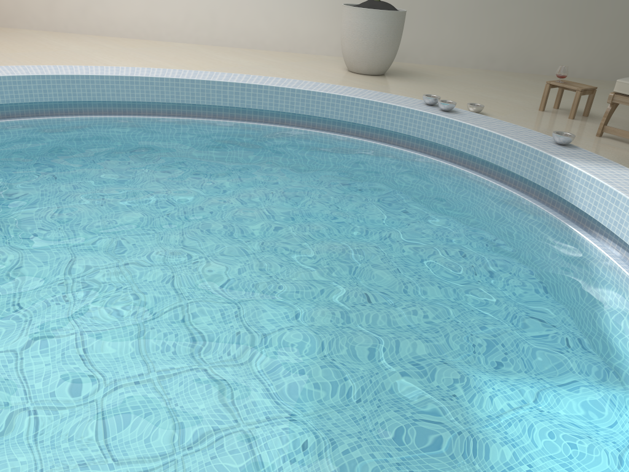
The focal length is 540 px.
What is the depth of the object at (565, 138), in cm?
353.5
